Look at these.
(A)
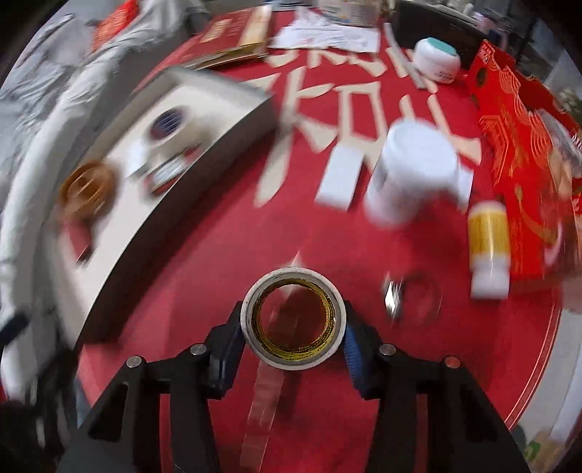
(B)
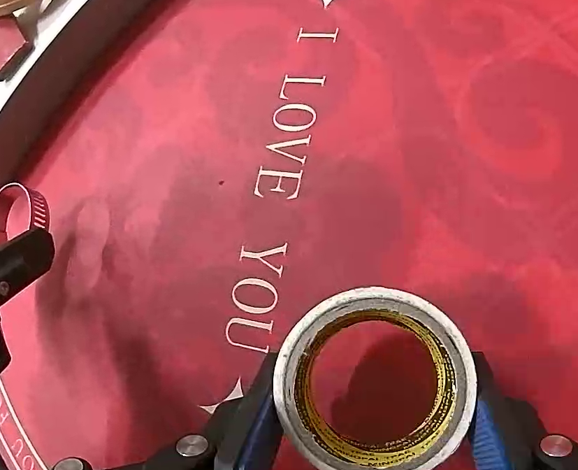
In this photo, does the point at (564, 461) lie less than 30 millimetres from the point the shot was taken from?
nope
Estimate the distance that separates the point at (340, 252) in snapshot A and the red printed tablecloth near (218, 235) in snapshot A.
That's roughly 85 millimetres.
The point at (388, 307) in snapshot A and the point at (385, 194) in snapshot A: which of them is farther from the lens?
Probably the point at (388, 307) in snapshot A.
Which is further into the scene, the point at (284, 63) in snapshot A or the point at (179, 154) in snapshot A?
Looks like the point at (284, 63) in snapshot A.
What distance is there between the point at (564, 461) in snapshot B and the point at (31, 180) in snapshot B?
It comes to 255 millimetres.
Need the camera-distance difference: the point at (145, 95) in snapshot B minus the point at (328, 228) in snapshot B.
I'd say 43 millimetres.
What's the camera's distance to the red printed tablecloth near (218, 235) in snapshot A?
It's about 154 millimetres away.
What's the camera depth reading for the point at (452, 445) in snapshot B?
Somewhere near 86 millimetres.
